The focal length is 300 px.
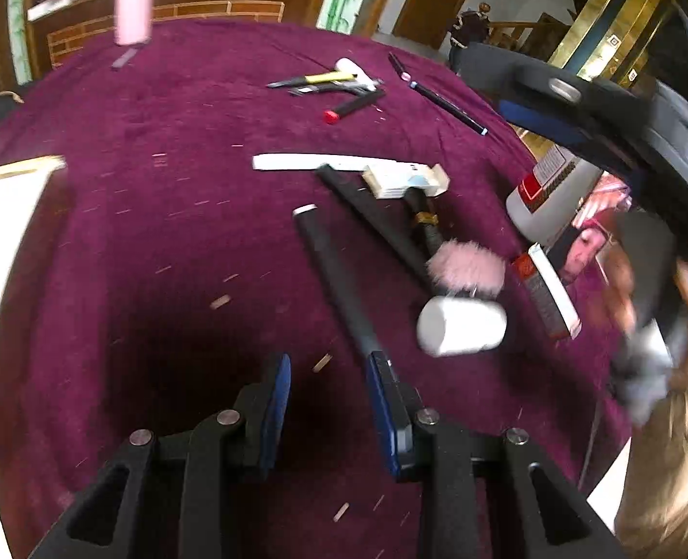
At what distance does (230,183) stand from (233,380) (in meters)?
0.14

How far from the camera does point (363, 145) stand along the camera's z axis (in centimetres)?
27.7

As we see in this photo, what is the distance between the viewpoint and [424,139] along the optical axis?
32.6 centimetres

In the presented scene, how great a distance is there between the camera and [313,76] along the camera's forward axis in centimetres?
30.9

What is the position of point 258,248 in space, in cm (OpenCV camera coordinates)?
(-5.5, -2.0, 18.5)

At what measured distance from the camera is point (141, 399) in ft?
0.39

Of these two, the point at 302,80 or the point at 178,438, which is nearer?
the point at 178,438

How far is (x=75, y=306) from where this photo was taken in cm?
12.4

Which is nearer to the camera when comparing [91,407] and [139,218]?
[91,407]

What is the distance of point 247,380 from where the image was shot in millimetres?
144

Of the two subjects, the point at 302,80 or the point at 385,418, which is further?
the point at 302,80

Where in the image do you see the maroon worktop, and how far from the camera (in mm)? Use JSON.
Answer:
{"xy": [185, 199], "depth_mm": 185}

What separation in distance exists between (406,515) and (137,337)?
0.604ft

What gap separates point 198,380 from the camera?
136mm

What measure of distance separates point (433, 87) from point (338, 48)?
0.631 feet

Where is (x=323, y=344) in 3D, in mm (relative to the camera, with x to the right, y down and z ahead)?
(-11, 37, 168)

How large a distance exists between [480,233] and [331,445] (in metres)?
0.23

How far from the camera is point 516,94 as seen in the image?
0.07m
